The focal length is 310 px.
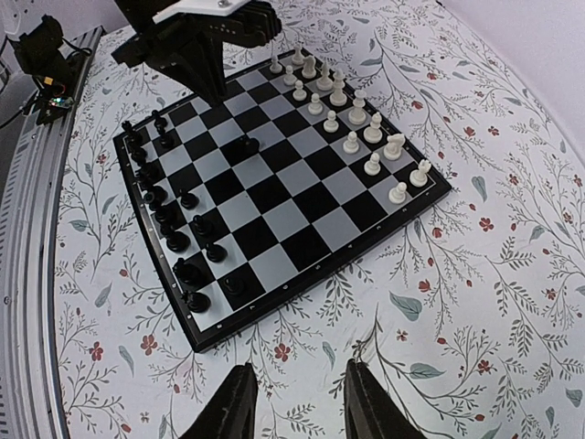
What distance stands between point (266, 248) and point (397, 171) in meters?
0.147

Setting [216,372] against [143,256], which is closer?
[216,372]

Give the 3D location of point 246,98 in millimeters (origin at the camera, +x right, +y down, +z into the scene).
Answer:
(-56, -141, 349)

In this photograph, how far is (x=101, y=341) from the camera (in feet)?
0.817

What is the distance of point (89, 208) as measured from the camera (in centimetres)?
31.5

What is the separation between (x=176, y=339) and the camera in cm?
25.0

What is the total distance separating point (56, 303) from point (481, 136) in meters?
0.536

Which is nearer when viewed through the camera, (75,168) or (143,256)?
(143,256)

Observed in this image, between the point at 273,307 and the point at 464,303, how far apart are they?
173 mm

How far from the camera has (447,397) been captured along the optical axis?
0.704ft

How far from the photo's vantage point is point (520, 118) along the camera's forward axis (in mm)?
345

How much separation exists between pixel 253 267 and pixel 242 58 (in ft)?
1.045

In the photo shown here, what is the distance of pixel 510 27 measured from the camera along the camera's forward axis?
14.83 inches

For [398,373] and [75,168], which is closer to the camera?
[398,373]

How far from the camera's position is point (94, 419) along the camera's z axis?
21.4cm

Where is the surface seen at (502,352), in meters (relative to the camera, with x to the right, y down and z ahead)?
(0.192, 0.125, 0.225)

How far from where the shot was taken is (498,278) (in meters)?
0.256

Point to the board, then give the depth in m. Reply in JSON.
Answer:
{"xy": [311, 274], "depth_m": 0.255}
